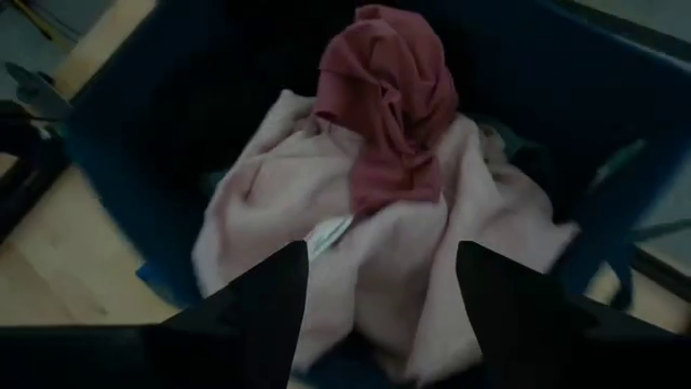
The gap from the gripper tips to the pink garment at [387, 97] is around 16.9 centimeters.
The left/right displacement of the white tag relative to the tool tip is 2.5 centimeters left.
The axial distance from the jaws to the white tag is 10.7 centimeters.
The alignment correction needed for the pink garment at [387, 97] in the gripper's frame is 1.7 centimeters right and 3.3 centimeters up.
